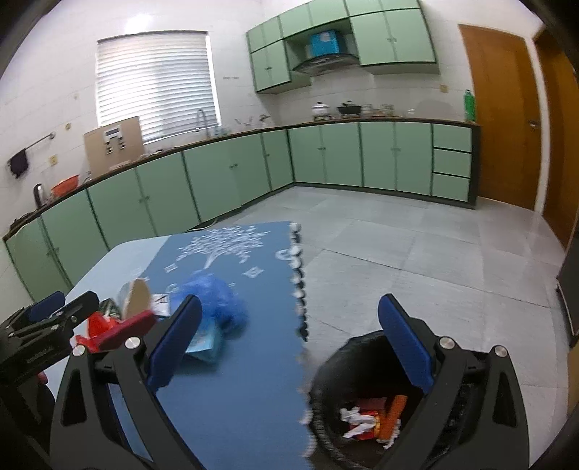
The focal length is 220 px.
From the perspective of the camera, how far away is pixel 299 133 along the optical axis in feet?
7.69

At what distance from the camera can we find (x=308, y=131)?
2.26 m

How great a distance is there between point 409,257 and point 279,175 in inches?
70.69

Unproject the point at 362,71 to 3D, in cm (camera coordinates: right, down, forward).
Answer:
(81.0, -191.0, 192.8)

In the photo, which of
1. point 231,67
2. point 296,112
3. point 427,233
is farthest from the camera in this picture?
point 296,112

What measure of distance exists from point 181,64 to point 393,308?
2794mm

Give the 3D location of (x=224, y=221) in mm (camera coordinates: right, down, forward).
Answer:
(-625, -143, 1989)

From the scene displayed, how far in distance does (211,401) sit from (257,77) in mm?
3192

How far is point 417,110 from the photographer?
1.79 metres

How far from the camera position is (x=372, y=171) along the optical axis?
201.1 cm

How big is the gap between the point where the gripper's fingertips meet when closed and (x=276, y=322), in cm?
14.5

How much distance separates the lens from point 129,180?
128.9cm

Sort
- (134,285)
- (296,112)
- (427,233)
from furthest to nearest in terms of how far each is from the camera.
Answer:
(296,112), (427,233), (134,285)

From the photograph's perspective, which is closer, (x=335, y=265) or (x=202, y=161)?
(x=335, y=265)

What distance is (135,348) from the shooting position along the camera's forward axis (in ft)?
0.19

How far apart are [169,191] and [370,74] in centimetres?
241.1

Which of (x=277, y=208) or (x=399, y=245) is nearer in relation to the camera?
(x=399, y=245)

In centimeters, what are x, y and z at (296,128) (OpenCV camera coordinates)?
(5.6, -124.1, 233.7)

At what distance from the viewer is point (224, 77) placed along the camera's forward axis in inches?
83.09

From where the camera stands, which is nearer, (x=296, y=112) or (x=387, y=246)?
(x=387, y=246)

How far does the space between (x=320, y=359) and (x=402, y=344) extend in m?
0.72

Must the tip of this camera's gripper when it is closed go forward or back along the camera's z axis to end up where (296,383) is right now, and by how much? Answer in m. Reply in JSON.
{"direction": "forward", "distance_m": 0.053}

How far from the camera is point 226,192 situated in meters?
2.00

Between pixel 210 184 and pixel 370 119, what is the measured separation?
1.59 meters

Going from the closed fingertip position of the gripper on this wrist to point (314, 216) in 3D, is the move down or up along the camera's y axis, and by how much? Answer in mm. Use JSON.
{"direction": "up", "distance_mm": 203}

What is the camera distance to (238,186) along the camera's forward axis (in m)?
2.09

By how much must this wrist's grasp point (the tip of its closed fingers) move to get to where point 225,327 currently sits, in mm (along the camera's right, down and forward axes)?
(-79, 69, 107)
